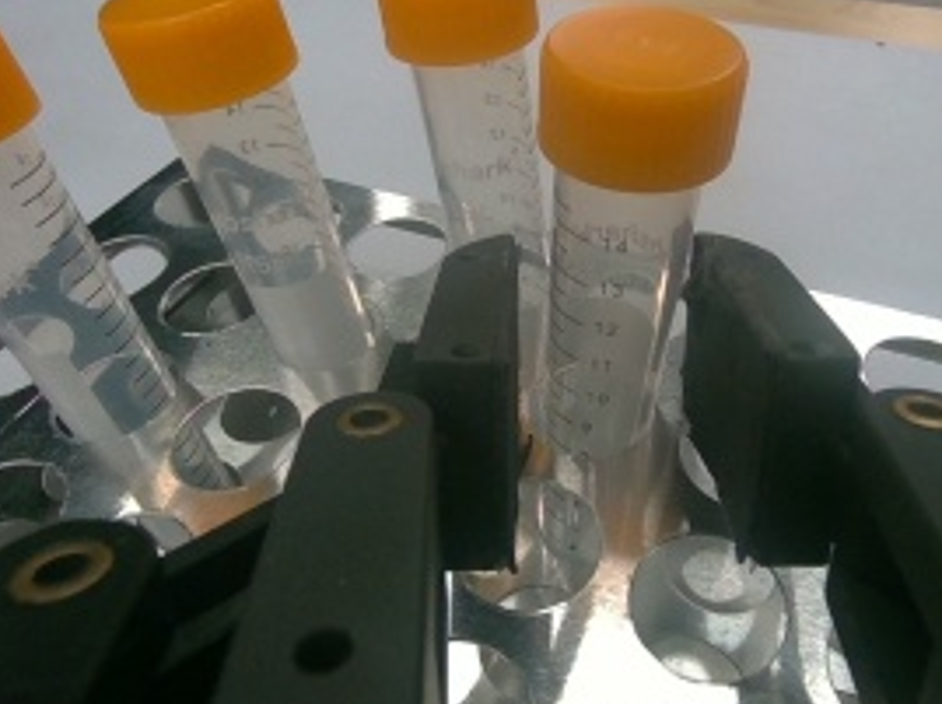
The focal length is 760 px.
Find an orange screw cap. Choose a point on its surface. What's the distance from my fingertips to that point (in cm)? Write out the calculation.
Where the fingertips would meet: pixel (609, 353), depth ≈ 11.2 cm
Orange screw cap: pixel (197, 33), depth ≈ 8.5 cm
Forward = object depth − fingertip depth = 8.5 − 11.2 = -2.7 cm
Right of the fingertips ≈ -4.8 cm
Down from the fingertips ≈ -3.8 cm
Total distance = √(forward² + right² + down²) = √((-2.7)² + (-4.8)² + (-3.8)²) = 6.7 cm
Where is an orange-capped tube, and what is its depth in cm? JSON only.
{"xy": [639, 64], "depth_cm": 6.4}
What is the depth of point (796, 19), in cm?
42.7
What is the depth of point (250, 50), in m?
0.089
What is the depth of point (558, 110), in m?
0.067
